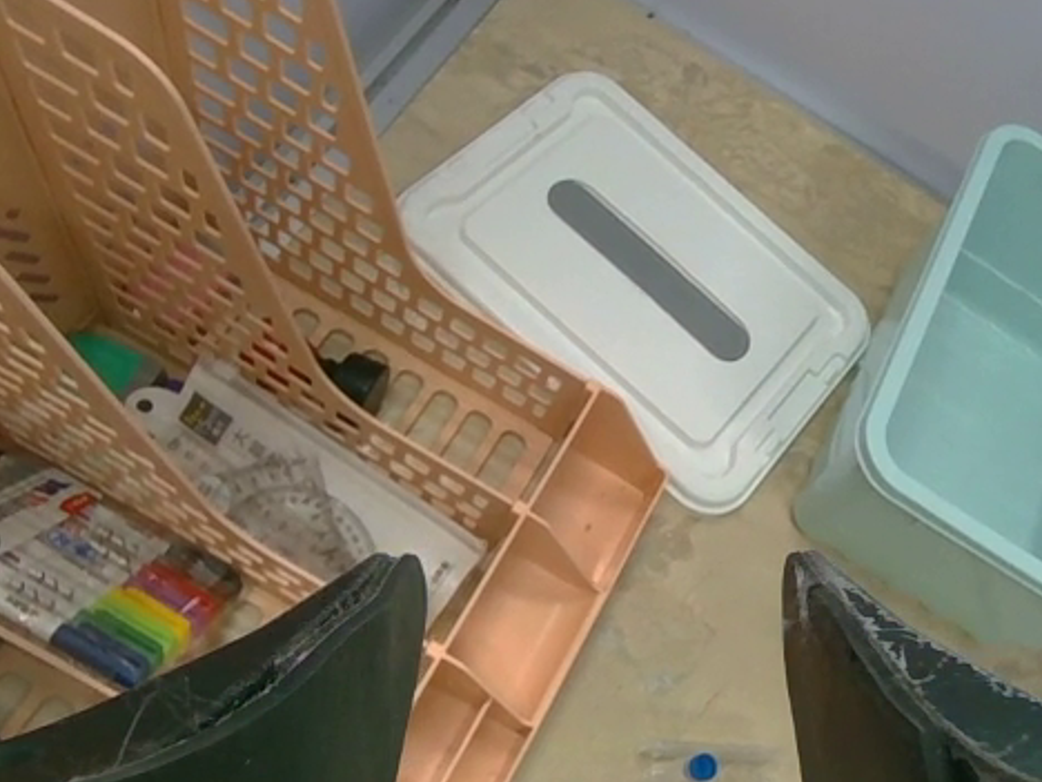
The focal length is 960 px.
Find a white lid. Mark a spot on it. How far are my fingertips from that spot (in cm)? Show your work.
Where the fingertips would meet: pixel (600, 574), depth ≈ 14.8 cm
White lid: pixel (580, 226), depth ≈ 63.6 cm
Forward = object depth - fingertip depth = 63.6 - 14.8 = 48.8 cm
Right of the fingertips ≈ -3.9 cm
Down from the fingertips ≈ -14.8 cm
Straight-line distance = sqrt(forward^2 + right^2 + down^2) = sqrt(48.8^2 + (-3.9)^2 + (-14.8)^2) = 51.1 cm
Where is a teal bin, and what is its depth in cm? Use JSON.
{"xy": [1020, 471], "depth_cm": 68.6}
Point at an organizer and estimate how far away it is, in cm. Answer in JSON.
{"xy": [36, 141], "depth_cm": 37.8}
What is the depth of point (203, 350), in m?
0.49
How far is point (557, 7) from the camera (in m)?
0.72
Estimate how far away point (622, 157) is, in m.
0.67
